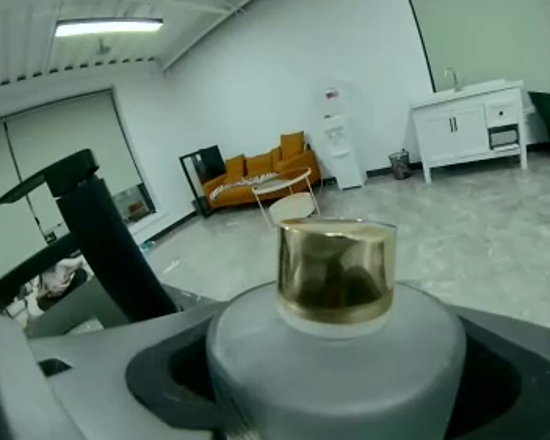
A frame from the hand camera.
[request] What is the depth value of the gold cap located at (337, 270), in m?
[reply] 0.073 metres, roughly.
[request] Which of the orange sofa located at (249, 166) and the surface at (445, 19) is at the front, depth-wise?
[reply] Going with the surface at (445, 19).
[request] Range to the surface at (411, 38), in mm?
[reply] It's roughly 1746 millimetres from the lens.
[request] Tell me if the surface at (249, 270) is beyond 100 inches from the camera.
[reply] No.
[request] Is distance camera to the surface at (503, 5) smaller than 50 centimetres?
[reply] No.
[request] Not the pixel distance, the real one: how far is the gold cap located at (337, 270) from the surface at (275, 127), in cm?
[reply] They're about 343.8 centimetres apart.
